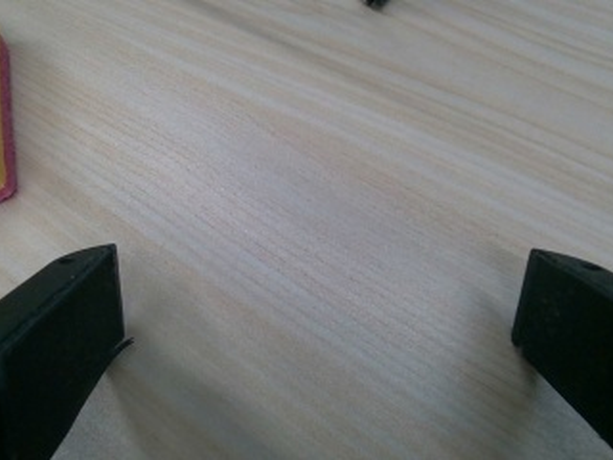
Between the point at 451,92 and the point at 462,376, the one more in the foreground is the point at 462,376.
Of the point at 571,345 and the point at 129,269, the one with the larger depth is the point at 129,269.
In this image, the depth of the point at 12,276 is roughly 99 millimeters.
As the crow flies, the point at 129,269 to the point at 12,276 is 30 millimeters.
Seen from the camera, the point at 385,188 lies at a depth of 118 millimeters.
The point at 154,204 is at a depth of 111 millimeters.
